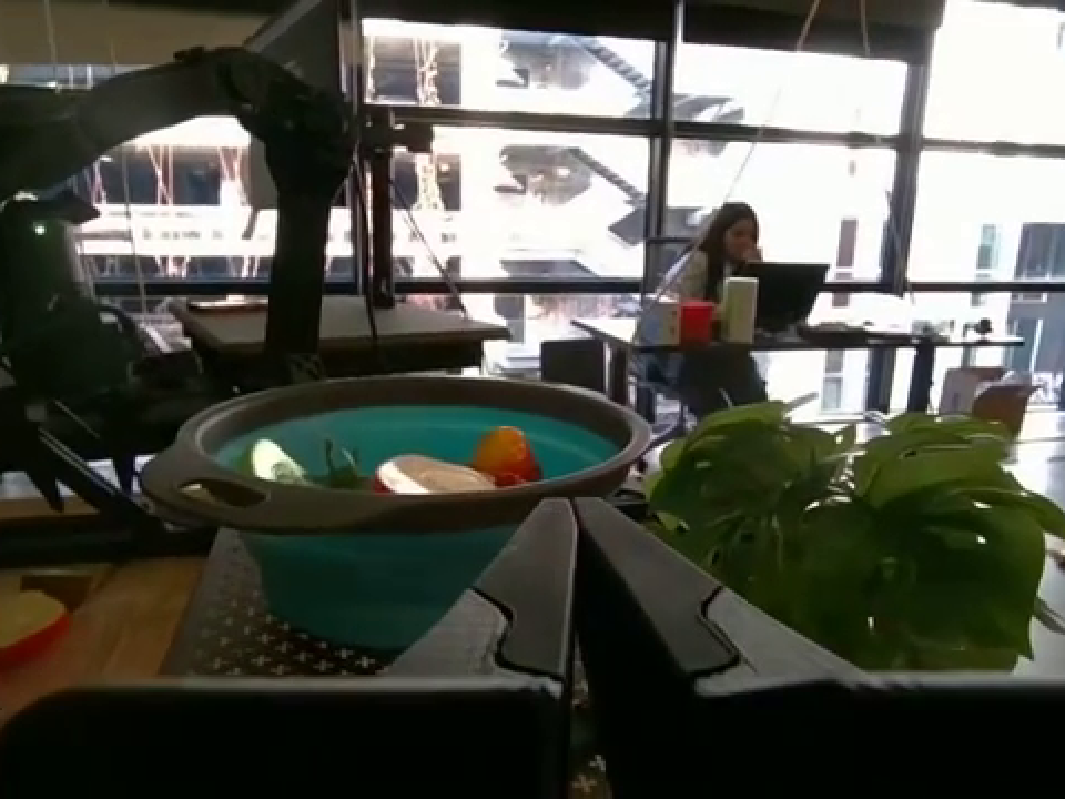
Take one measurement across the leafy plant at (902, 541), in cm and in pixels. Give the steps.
Physical size ≈ 16.2 cm
Endpoints: (656, 522), (1044, 553)
Apparent size = sqrt((1044 - 656)^2 + (553 - 522)^2) = 389 px
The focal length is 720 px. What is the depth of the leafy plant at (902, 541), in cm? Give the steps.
Distance from the camera = focal length * physical size / apparent size = 720 * 16.2 / 389 = 30.0 cm
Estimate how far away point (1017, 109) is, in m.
4.16
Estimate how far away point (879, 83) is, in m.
3.95
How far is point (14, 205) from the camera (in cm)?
47.2
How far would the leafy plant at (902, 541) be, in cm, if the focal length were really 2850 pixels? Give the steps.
Distance from the camera = focal length * physical size / apparent size = 2850 * 16.2 / 389 = 118.7 cm
